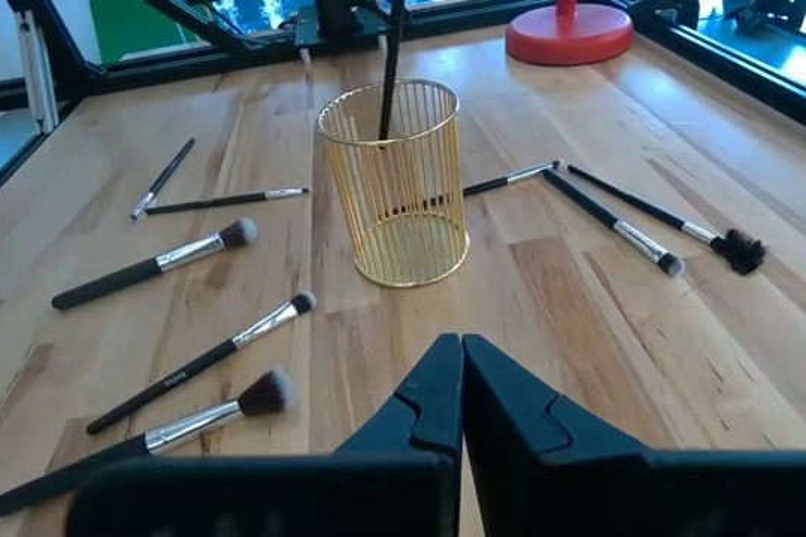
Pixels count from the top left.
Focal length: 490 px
the thin brush @ [300, 305] L-R distance from jaws (centimeters; positive means left): 8.5
the thin brush @ [300, 305] distance from viewpoint (centimeters): 30.2
depth at the larger dark-bristled brush @ [238, 236] (centimeters): 36.0
